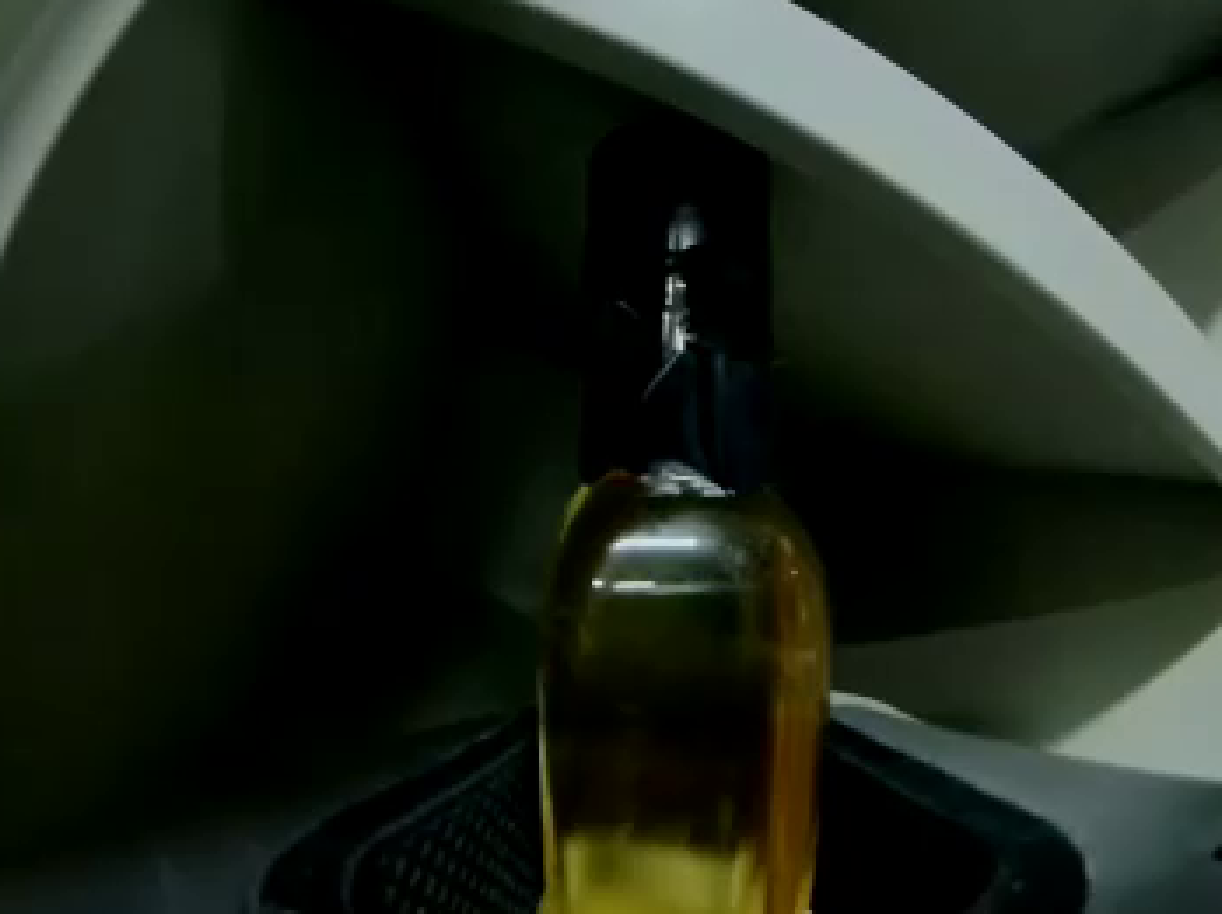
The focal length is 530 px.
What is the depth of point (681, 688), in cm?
6.9
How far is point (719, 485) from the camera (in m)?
0.077
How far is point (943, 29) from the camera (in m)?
0.238
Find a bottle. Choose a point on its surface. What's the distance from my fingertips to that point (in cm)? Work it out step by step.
Where the fingertips would meet: pixel (687, 697), depth ≈ 11.0 cm
Bottle: pixel (684, 660), depth ≈ 6.9 cm
Ahead = object depth - fingertip depth = 6.9 - 11.0 = -4.1 cm
Right of the fingertips ≈ -0.3 cm
Down from the fingertips ≈ -2.5 cm
Total distance = √(ahead² + right² + down²) = √((-4.1)² + (-0.3)² + (-2.5)²) = 4.8 cm
